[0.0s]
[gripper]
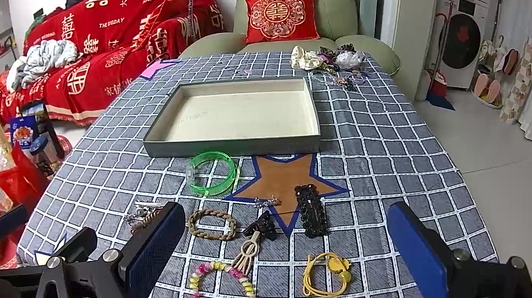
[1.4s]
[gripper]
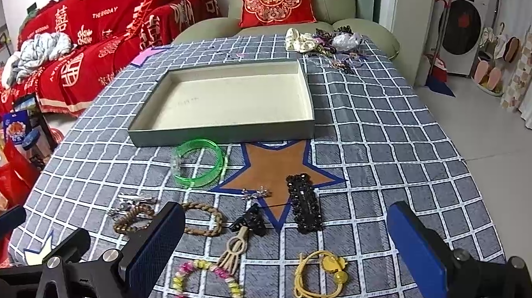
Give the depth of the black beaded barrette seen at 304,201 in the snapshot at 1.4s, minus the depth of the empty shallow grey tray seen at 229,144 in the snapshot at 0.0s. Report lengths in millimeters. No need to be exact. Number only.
-91
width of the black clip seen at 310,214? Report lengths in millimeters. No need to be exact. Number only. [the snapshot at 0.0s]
30
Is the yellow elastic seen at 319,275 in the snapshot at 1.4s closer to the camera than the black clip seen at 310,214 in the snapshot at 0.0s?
yes
